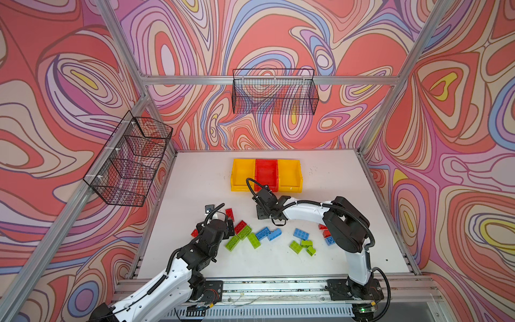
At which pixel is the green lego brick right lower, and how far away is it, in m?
(311, 251), 0.825 m
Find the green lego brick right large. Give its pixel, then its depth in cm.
(297, 247), 84.0 cm
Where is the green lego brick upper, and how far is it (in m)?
(245, 231), 0.883 m
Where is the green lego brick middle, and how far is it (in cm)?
(255, 242), 85.9 cm
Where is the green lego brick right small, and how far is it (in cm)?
(308, 243), 85.1 cm
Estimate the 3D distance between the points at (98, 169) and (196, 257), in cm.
43.7
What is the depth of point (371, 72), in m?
0.933
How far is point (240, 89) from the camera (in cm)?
100.0
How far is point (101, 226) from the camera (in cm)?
70.2
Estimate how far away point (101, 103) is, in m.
0.709
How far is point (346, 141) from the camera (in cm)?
126.0
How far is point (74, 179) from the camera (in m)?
0.605
